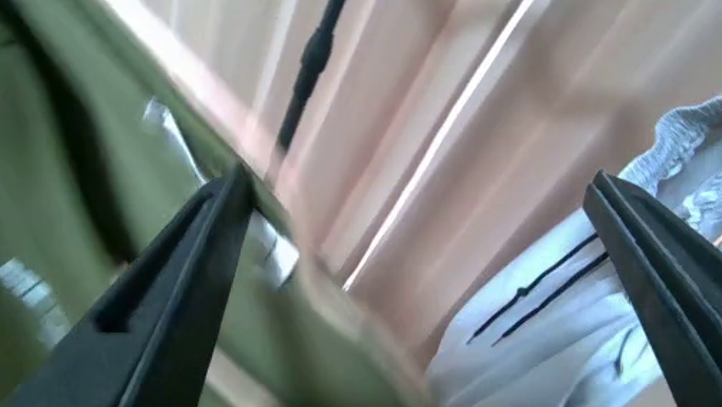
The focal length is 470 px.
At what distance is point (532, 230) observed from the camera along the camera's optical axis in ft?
2.409

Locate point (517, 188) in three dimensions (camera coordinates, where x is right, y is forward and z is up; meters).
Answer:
(0.246, 0.720, 0.024)

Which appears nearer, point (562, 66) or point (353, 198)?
point (562, 66)

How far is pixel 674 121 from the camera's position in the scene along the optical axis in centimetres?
39.9

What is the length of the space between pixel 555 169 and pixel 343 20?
43.4cm

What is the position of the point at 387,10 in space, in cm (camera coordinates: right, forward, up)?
(4.1, 71.5, 29.6)

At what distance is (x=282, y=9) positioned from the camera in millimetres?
857

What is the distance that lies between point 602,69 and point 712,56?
11.9 cm

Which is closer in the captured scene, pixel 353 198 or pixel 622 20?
pixel 622 20

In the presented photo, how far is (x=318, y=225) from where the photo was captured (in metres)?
1.108

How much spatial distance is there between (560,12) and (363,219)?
568 millimetres

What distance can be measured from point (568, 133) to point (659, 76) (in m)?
0.132

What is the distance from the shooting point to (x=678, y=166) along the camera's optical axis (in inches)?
15.79

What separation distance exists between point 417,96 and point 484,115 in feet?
0.429

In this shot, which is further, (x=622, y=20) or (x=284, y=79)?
(x=284, y=79)

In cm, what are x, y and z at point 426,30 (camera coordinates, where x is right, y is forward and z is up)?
(9.7, 68.8, 25.6)

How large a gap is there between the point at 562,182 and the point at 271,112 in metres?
0.628

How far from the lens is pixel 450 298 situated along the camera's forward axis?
36.53 inches

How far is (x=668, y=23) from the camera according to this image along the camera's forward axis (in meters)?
0.526

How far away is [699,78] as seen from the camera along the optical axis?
1.766ft

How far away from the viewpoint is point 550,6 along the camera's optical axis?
1.911 ft
